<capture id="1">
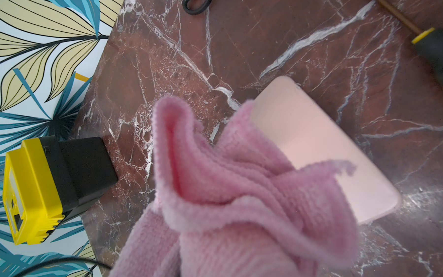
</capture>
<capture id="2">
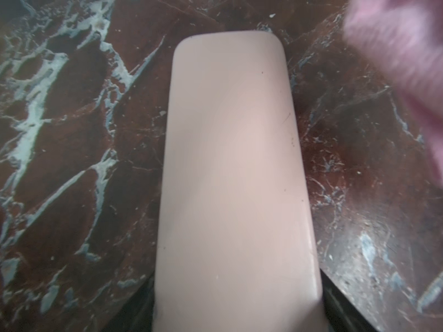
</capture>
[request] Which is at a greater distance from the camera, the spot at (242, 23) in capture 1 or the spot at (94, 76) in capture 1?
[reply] The spot at (94, 76) in capture 1.
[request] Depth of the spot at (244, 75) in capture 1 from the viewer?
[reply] 0.241 metres.
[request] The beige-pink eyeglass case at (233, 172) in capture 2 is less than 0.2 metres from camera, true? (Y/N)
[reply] Y.
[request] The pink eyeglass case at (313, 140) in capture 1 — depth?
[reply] 0.186 metres.
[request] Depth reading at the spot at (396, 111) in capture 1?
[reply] 0.173 metres.
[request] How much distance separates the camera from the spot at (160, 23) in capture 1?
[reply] 0.300 metres.
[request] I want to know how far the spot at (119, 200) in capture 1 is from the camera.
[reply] 0.482 metres.
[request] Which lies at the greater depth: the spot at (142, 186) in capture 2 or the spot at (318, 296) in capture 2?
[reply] The spot at (142, 186) in capture 2.
